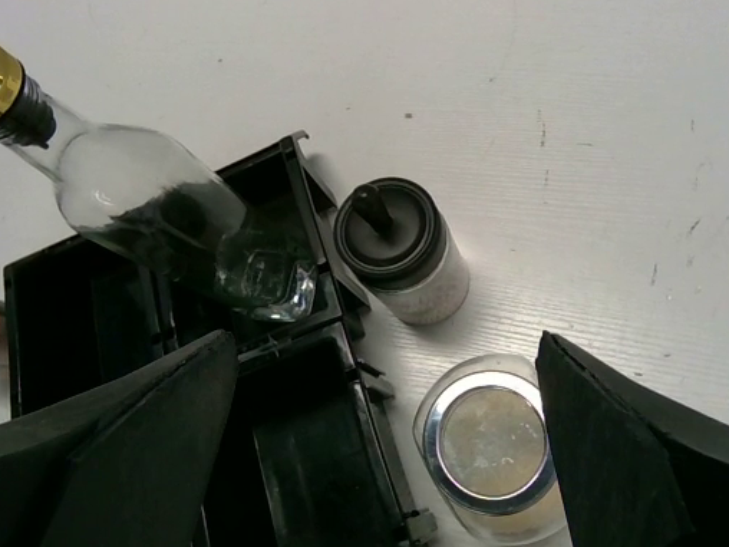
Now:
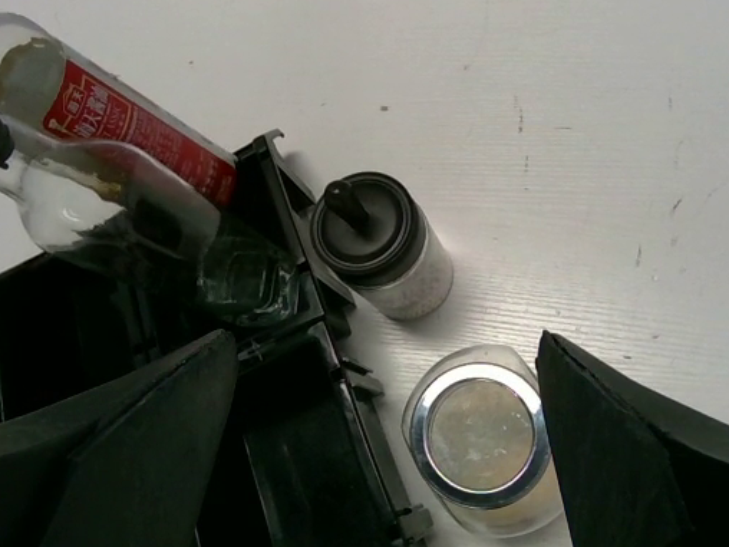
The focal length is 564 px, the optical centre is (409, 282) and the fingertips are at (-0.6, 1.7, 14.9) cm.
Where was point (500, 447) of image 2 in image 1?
[507, 456]
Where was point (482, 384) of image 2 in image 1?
[495, 392]
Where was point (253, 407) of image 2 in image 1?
[264, 402]
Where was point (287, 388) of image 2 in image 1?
[300, 386]
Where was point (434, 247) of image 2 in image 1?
[453, 255]
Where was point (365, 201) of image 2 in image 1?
[390, 206]
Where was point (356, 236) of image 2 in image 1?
[379, 239]
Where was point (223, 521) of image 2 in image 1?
[230, 514]
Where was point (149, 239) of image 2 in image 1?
[175, 227]
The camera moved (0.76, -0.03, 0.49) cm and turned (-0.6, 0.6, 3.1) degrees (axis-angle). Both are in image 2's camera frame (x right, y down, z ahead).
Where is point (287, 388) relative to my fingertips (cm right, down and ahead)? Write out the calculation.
Match in image 1: (300, 386)
Lens distortion: small
With the camera's turn undone = (300, 386) rotated by (0.6, -0.6, -3.1) degrees = (300, 386)
Shift in x = 300 - 287 = 13 px
Pixels from centre = 300 - 409 = -109 px
Depth = (focal length * move right - pixels from centre * move ahead) / shift = (564 * 0.76 - (-109) * 0.49) / 13 = (428.64 - (-53.41)) / 13 = 482.05 / 13 = 37.1 cm
Right of the camera = (x - centre x) * depth / focal length = (287 - 409) * 37.1 / 564 = -8.0 cm
Down from the camera = (y - centre y) * depth / focal length = (388 - 282) * 37.1 / 564 = 7.0 cm
Offset = (right, down, depth) - fingertips = (-8.0, 7.0, 37.1) - (-0.6, 1.7, 14.9) = (-7.4, 5.3, 22.2) cm
If I closed now, would that point be between the fingertips? no
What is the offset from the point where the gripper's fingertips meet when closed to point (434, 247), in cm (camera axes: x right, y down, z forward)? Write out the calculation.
Match in image 1: (453, 255)
Lens distortion: small, but the point shifts too little to triangulate reliably
Estimated depth ≈ 34.6 cm
Right of the camera = (x - centre x) * depth / focal length = (434 - 409) * 34.6 / 564 = 1.5 cm
Down from the camera = (y - centre y) * depth / focal length = (247 - 282) * 34.6 / 564 = -2.1 cm
Offset = (right, down, depth) - fingertips = (1.5, -2.1, 34.6) - (-0.6, 1.7, 14.9) = (2.1, -3.8, 19.7) cm
If I closed now, would that point be between the fingertips? no
